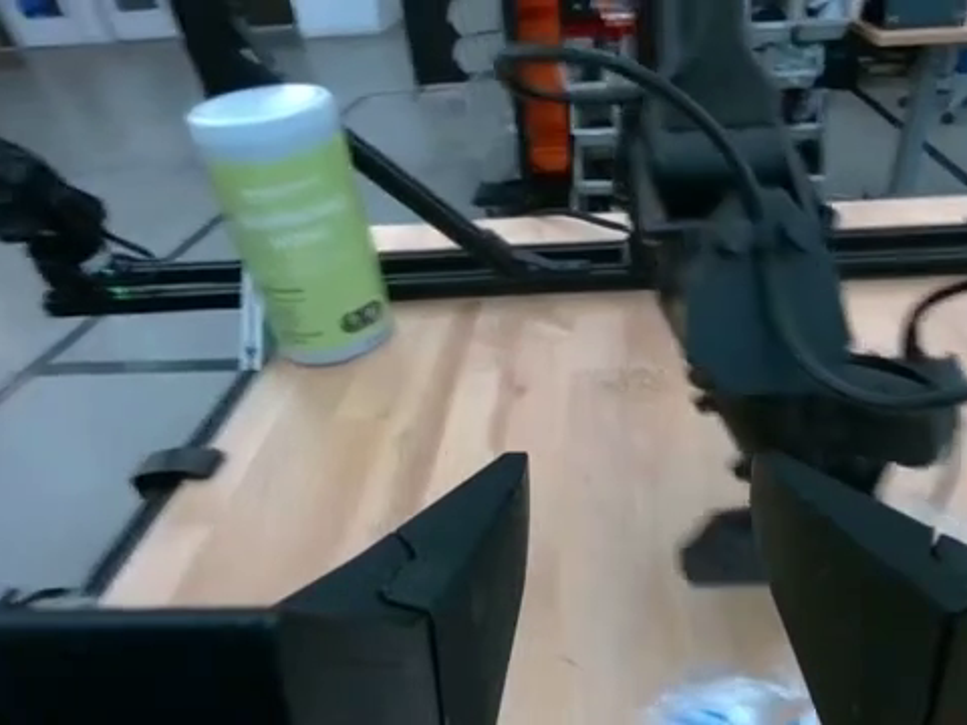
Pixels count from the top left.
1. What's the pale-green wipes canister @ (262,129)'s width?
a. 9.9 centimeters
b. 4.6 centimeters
a. 9.9 centimeters
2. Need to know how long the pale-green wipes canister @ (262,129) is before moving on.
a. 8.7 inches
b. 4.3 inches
a. 8.7 inches
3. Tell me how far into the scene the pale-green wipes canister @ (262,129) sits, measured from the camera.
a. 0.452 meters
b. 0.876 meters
a. 0.452 meters
